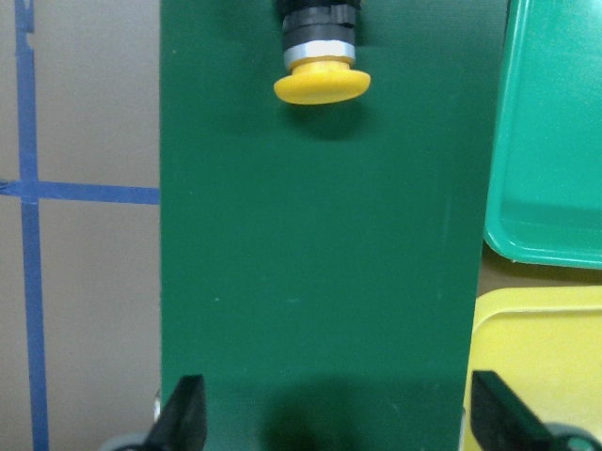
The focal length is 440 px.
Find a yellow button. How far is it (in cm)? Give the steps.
Position in the image: (316, 82)
Edges: (273, 86), (370, 78)
Apparent span = √((370 - 273)² + (86 - 78)²) = 97 px
Physical span ≈ 3.8 cm
Depth = focal length × physical span / apparent span = 440 × 3.8 / 97 = 17.2 cm
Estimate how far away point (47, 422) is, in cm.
27.8
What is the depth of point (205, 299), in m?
0.201
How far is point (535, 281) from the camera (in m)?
0.287
